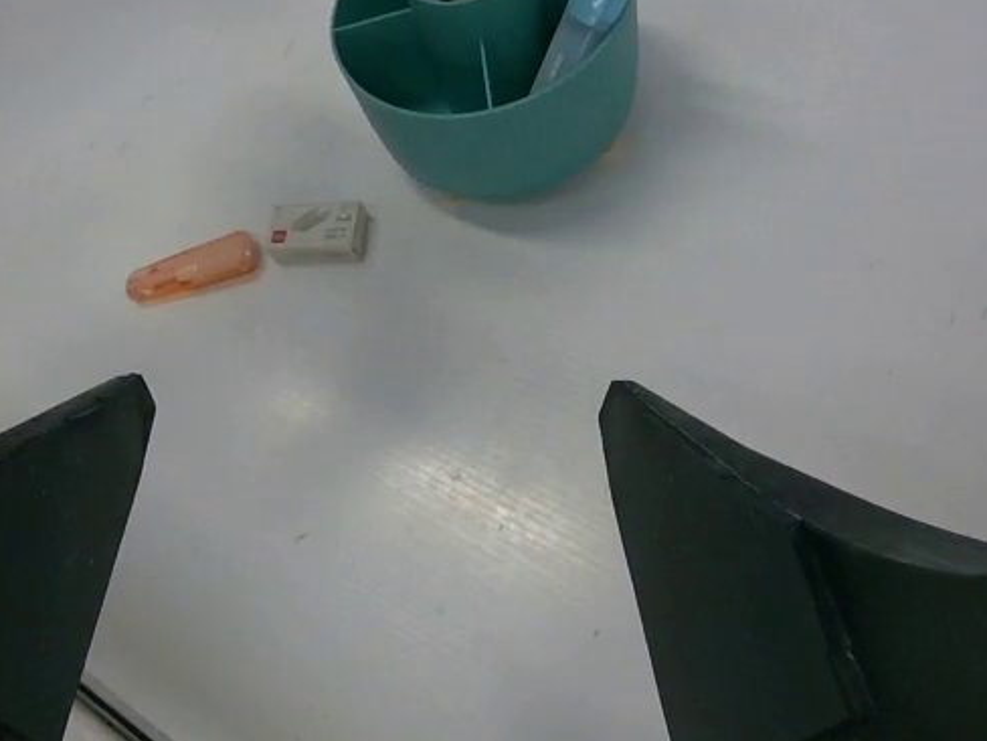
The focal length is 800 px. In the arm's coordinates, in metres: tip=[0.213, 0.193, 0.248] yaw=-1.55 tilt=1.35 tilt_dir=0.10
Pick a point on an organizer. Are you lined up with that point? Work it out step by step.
Organizer: pixel (435, 71)
Going straight down, the gripper lands at: (562, 571)
Gap right in the picture: about -0.034 m
Gap up in the picture: about 0.236 m
Picture right, in the arm's axes = (cos(yaw), sin(yaw)) = (cos(-1.55), sin(-1.55)) = (0.021, -1.000)
Picture up, in the arm's axes = (-sin(yaw), cos(yaw)) = (1.000, 0.021)
Move = gap right * picture right + gap up * picture up = -0.034 * (0.021, -1.000) + 0.236 * (1.000, 0.021) = (0.235, 0.039) m
New position = tip + move = (0.213, 0.193) + (0.235, 0.039) = (0.448, 0.232) m
Distance to move = sqrt(0.235^2 + 0.039^2) = 0.238 m
Lined up (within 0.02 m)? 0.238 >= 0.02, so no
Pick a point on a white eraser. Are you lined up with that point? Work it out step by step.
White eraser: pixel (314, 231)
Going straight down, the gripper lands at: (562, 571)
Gap right in the picture: about -0.120 m
Gap up in the picture: about 0.184 m
Picture right, in the arm's axes = (cos(yaw), sin(yaw)) = (cos(-1.55), sin(-1.55)) = (0.021, -1.000)
Picture up, in the arm's axes = (-sin(yaw), cos(yaw)) = (1.000, 0.021)
Move = gap right * picture right + gap up * picture up = -0.120 * (0.021, -1.000) + 0.184 * (1.000, 0.021) = (0.181, 0.124) m
New position = tip + move = (0.213, 0.193) + (0.181, 0.124) = (0.394, 0.317) m
Distance to move = sqrt(0.181^2 + 0.124^2) = 0.219 m
Lined up (within 0.02 m)? 0.219 >= 0.02, so no
